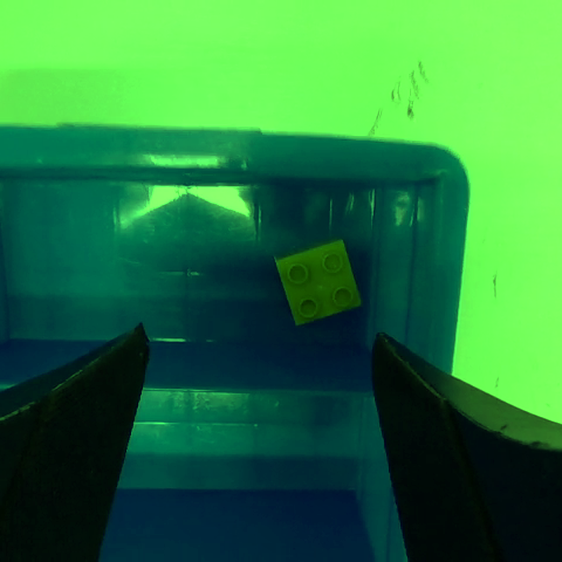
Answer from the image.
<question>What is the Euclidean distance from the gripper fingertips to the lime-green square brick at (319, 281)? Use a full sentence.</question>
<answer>The gap between the jaw tips and the lime-green square brick at (319, 281) is about 6.6 cm.</answer>
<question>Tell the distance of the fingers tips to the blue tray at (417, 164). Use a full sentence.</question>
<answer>The gap between the jaw tips and the blue tray at (417, 164) is about 7.4 cm.</answer>
